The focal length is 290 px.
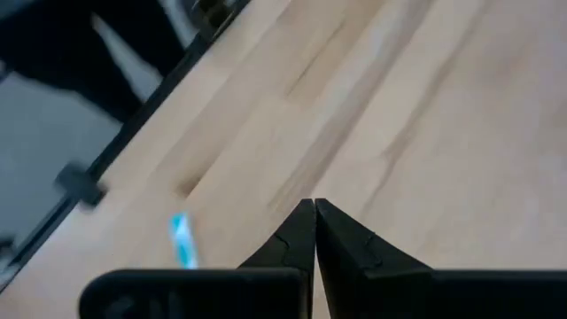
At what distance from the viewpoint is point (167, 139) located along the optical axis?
0.29m

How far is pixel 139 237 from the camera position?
0.844ft

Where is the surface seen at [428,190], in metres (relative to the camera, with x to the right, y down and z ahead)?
(0.119, 0.025, 0.236)

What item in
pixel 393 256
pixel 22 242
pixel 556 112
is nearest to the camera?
pixel 393 256

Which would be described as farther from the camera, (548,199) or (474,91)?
(474,91)

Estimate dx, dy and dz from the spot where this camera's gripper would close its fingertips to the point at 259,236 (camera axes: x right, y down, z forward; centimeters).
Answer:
(-3.2, 4.5, 13.3)

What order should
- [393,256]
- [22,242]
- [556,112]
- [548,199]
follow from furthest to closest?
[22,242] > [556,112] > [548,199] > [393,256]

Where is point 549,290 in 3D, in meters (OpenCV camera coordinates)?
(0.032, 0.015, 0.034)

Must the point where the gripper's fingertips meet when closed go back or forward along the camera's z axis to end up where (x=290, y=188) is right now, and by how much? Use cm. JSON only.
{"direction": "forward", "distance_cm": 14.4}

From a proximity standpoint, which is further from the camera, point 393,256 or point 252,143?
point 252,143

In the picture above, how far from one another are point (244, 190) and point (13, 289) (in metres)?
0.23

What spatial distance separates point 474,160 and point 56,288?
380 mm

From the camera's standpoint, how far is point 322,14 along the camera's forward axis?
0.32 metres

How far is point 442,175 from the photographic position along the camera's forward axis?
0.24 metres

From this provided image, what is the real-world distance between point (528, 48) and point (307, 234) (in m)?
0.32

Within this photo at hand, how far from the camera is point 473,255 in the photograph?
0.21m

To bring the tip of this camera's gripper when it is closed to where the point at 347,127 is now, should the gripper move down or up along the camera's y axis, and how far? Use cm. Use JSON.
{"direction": "up", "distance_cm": 5.0}

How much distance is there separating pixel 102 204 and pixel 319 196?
209mm

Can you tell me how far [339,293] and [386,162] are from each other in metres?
0.20

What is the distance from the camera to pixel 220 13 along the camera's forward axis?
30.8cm

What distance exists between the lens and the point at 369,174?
0.25 metres

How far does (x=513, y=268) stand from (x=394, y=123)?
14.2cm

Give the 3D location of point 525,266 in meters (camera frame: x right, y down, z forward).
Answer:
(0.177, 0.077, 0.207)

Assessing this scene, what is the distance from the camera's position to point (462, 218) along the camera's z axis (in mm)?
225

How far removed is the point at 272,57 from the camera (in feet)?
1.01

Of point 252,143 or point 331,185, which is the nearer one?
point 331,185

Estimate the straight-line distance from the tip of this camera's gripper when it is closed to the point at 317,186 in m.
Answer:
0.14
